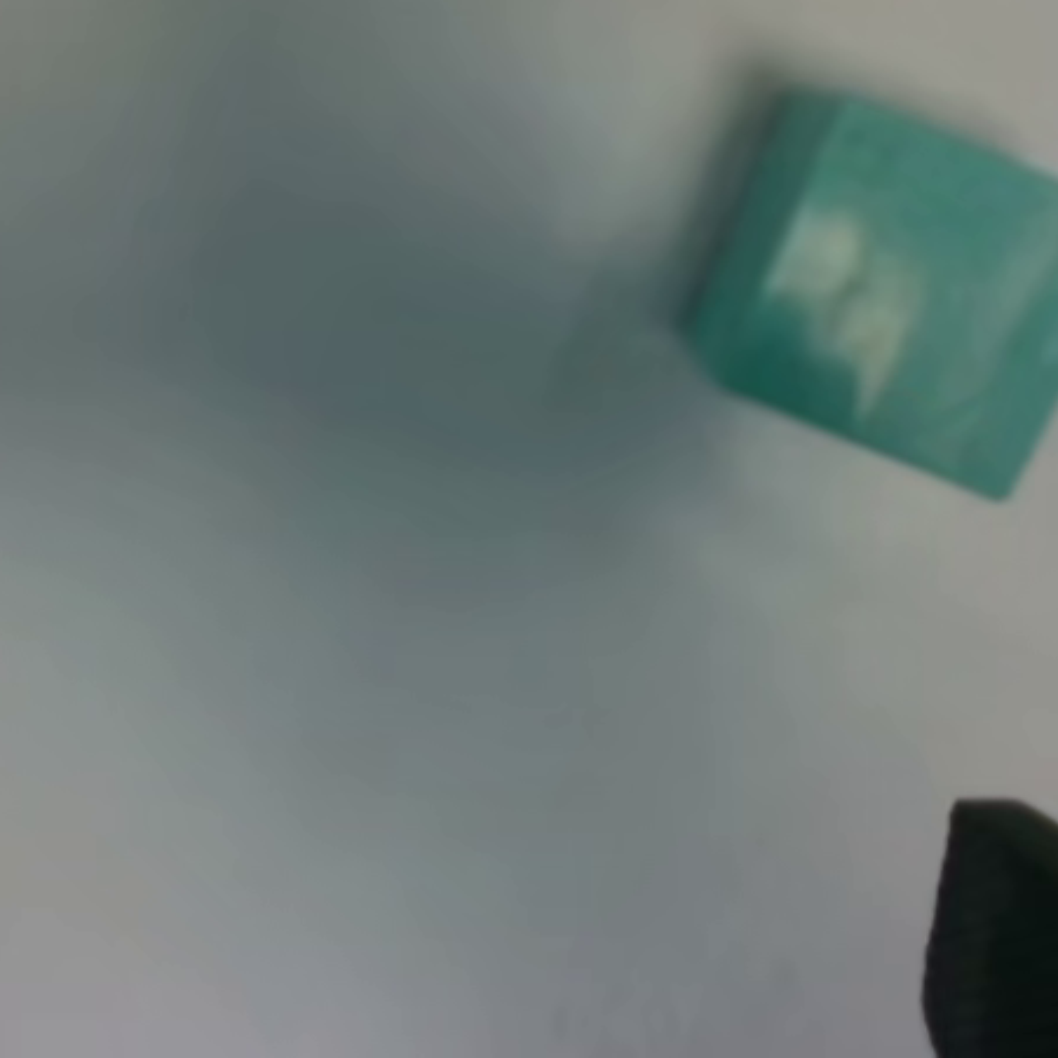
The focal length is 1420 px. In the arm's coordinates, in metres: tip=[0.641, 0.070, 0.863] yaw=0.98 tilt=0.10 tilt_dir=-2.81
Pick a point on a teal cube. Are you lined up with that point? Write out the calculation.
Teal cube: pixel (909, 289)
Spot straight below the gripper: (481, 469)
Error right in the image: about 0.054 m
Error up in the image: about 0.034 m
Image right, in the arm's axes = (cos(yaw), sin(yaw)) = (cos(0.98), sin(0.98)) = (0.557, 0.830)
Image up, in the arm's axes = (-sin(yaw), cos(yaw)) = (-0.830, 0.557)
Move = error right * image right + error up * image up = 0.054 * (0.557, 0.830) + 0.034 * (-0.830, 0.557) = (0.002, 0.064) m
Goal = tip + move = (0.641, 0.070) + (0.002, 0.064) = (0.643, 0.134) m
Length of the move = sqrt(0.002^2 + 0.064^2) = 0.064 m
Lined up (within 0.02 m)? 0.064 >= 0.02, so no
